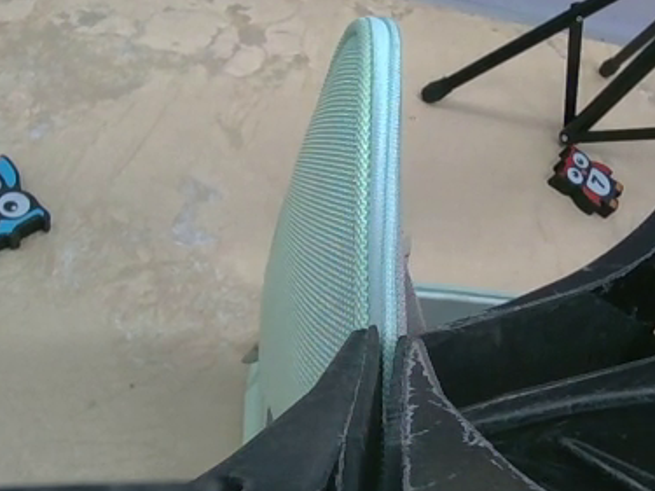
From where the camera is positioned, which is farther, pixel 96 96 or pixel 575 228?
pixel 575 228

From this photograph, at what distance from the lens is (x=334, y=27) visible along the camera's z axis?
635 mm

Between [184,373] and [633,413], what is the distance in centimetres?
34.2

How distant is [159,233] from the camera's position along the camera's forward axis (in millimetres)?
487

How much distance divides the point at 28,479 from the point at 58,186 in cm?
18.8

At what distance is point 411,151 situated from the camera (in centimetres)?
59.3

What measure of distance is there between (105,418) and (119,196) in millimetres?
152

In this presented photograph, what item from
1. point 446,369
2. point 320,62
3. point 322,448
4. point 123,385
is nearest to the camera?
point 322,448

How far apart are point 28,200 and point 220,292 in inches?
5.17

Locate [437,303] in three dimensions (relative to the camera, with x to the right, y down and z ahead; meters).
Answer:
(0.072, 0.037, 0.441)

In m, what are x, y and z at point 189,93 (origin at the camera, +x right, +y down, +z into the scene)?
(-0.106, -0.119, 0.548)

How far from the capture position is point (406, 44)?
0.67 metres

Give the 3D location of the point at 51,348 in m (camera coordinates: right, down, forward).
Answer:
(-0.163, 0.061, 0.433)

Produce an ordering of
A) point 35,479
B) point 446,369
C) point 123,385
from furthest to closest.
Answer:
point 123,385 > point 35,479 > point 446,369

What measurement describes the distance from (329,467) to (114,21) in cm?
54.7

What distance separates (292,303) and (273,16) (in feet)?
1.54

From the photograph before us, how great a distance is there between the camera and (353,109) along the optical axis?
0.18 metres

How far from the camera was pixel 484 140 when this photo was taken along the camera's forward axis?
0.63 metres

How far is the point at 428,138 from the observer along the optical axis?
60.6 centimetres

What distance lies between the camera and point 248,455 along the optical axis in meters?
0.09

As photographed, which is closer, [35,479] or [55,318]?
[35,479]

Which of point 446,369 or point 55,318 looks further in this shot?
point 55,318

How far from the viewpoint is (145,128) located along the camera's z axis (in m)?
0.52
